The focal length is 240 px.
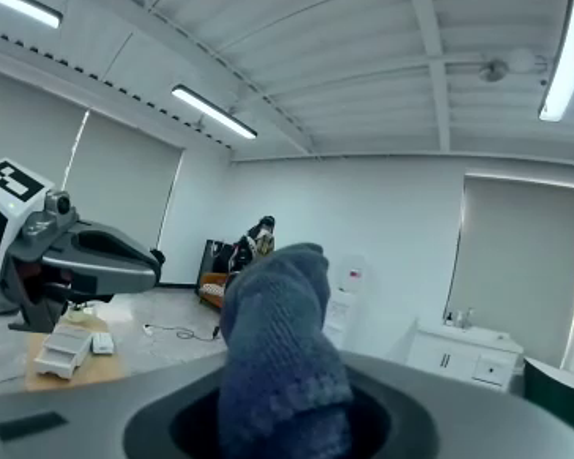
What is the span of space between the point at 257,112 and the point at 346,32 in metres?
1.31

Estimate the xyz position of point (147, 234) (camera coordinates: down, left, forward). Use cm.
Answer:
(7.7, 227.0, 353.3)

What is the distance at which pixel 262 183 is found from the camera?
3.94m

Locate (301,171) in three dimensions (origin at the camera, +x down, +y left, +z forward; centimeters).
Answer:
(-89.1, -23.0, 355.6)

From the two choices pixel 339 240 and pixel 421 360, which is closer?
pixel 421 360

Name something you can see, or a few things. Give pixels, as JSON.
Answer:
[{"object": "dark blue cloth", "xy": [276, 333]}]

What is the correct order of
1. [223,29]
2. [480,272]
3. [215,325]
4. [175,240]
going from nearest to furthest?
1. [223,29]
2. [480,272]
3. [215,325]
4. [175,240]

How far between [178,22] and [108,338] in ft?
7.64

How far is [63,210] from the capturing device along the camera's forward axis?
0.626ft

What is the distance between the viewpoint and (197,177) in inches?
157.05

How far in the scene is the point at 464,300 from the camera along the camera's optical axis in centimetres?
214.9

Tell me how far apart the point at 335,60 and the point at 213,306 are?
3346 millimetres

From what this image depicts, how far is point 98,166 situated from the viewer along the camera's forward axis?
9.315 feet

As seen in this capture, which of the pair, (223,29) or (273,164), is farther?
(273,164)

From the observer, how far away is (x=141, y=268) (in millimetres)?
198

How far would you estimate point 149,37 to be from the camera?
1.42 m

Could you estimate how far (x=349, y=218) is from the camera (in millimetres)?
3018

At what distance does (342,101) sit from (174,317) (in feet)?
10.23
